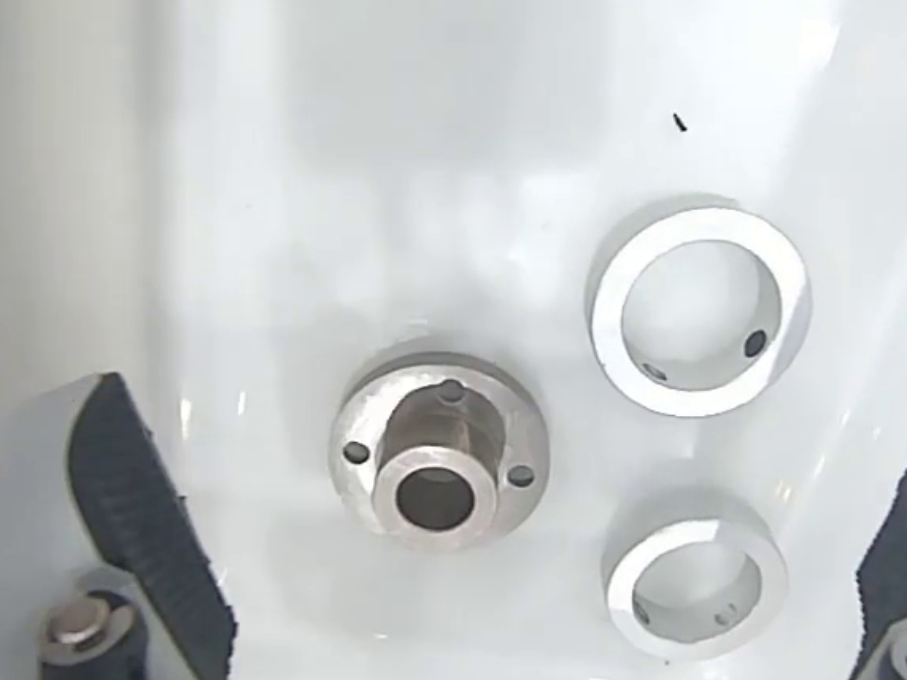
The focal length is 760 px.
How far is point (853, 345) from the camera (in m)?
0.192
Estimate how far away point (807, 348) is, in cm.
19.2
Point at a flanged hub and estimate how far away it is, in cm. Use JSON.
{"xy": [437, 482], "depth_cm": 18.5}
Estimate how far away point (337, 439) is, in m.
0.190
